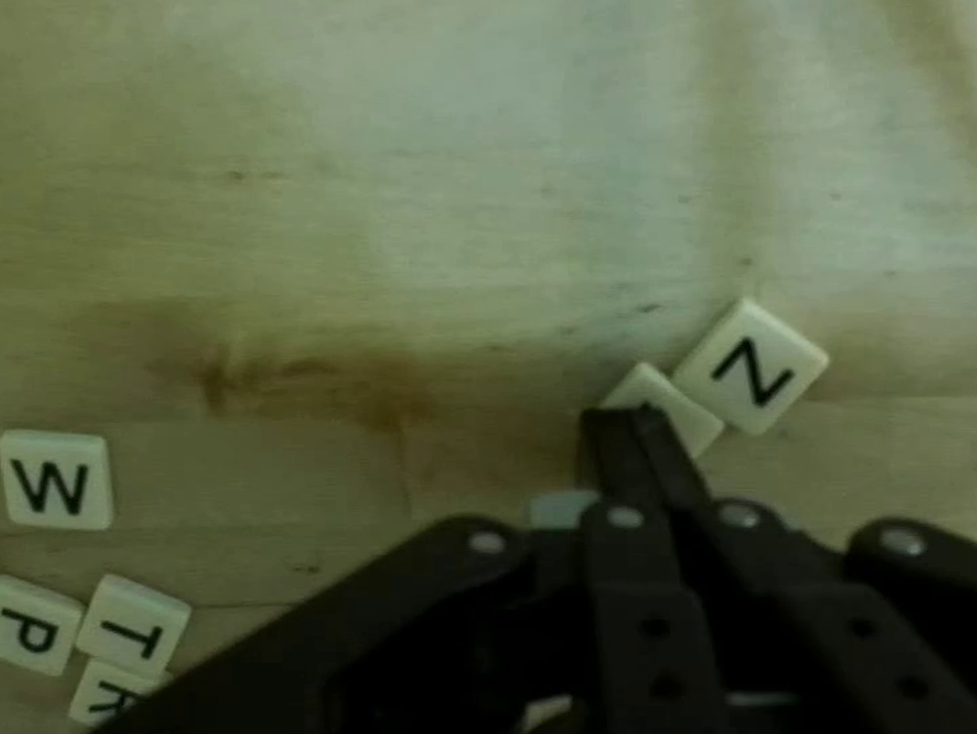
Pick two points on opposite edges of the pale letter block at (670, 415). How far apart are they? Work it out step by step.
Physical size: about 2.0 cm
Edges: (619, 381), (712, 443)
Apparent size = sqrt((712 - 619)^2 + (443 - 381)^2) = 112 px
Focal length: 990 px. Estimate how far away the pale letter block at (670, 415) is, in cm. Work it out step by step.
Distance = focal length * physical size / apparent size = 990 * 2.0 / 112 = 17.7 cm
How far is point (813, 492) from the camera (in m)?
0.179
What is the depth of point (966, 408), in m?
0.170
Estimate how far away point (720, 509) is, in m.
0.129
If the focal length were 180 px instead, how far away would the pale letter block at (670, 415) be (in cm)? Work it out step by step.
Distance = focal length * physical size / apparent size = 180 * 2.0 / 112 = 3.2 cm
